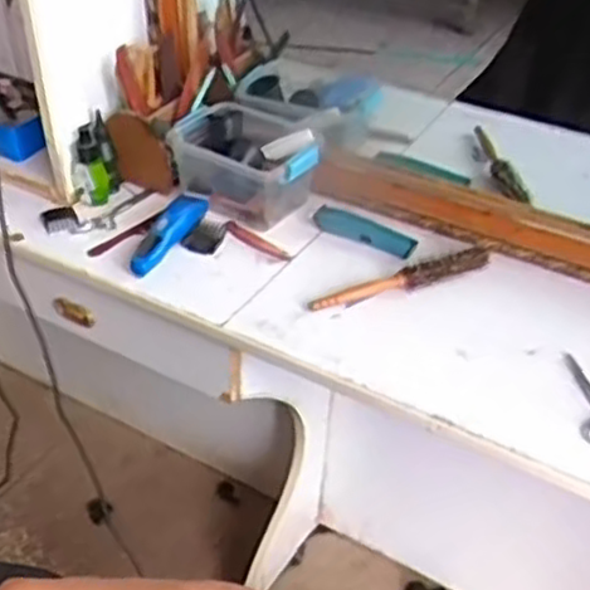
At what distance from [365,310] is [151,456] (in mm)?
873

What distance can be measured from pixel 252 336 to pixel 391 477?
56.1 centimetres

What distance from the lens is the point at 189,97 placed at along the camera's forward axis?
1.265m

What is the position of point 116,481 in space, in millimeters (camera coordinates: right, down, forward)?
(-375, 389, 1734)

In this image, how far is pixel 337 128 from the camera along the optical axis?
1.262 meters

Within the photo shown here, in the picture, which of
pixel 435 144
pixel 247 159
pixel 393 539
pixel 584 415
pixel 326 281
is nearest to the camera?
pixel 584 415

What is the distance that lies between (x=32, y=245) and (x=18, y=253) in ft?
0.081

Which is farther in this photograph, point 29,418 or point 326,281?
point 29,418

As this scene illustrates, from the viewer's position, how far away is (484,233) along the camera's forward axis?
3.892 feet

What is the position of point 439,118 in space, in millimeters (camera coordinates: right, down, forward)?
(229, -278, 1439)

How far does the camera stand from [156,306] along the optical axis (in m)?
1.078

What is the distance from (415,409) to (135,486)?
0.958m

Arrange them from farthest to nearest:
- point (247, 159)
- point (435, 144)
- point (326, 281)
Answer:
point (435, 144) → point (247, 159) → point (326, 281)

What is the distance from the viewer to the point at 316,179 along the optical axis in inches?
50.17

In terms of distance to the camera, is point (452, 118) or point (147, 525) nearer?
point (452, 118)

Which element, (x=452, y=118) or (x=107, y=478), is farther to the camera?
(x=107, y=478)

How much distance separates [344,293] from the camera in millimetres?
1070

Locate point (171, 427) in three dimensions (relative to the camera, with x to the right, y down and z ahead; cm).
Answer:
(-27.6, 29.4, 186.8)

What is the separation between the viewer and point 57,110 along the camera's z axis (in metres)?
1.189

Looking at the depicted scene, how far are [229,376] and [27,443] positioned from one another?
0.786 m

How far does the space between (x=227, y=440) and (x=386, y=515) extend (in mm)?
385

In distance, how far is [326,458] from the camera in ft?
5.082

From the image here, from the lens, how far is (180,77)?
4.150ft
